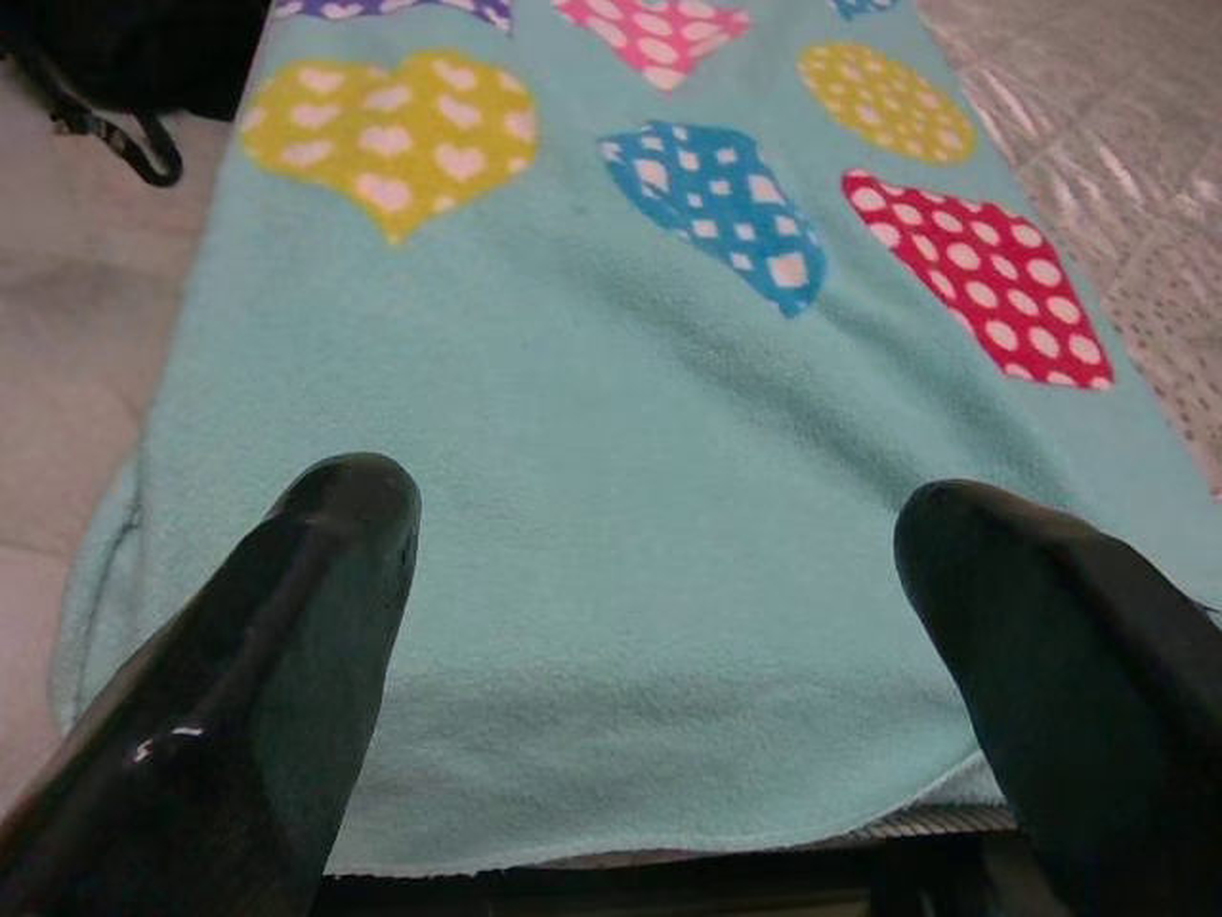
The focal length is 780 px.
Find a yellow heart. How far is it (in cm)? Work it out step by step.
Location: (417, 138)
Edge pixels: (252, 159), (536, 136)
Span in pixels = sqrt((536 - 252)**2 + (159 - 136)**2) = 285 px
Physical span ~ 12.1 cm
Depth = focal length * physical span / span in pixels = 780 * 12.1 / 285 = 33.1 cm
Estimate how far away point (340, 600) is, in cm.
7.3
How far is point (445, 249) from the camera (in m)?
0.303
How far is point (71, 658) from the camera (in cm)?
20.6
